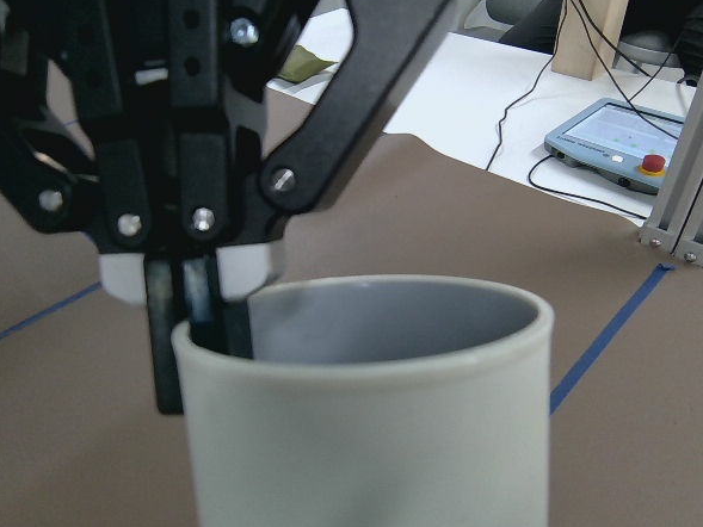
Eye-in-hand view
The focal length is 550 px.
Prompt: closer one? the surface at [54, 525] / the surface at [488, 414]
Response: surface at [488, 414]

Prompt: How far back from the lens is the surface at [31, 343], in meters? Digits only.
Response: 0.490

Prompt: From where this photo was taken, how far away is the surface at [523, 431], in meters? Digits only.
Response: 0.124

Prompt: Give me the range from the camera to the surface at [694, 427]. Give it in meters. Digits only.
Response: 0.400

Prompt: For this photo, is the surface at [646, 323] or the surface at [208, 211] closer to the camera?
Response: surface at [208, 211]

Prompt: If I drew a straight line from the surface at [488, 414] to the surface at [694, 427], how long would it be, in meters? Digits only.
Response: 0.368

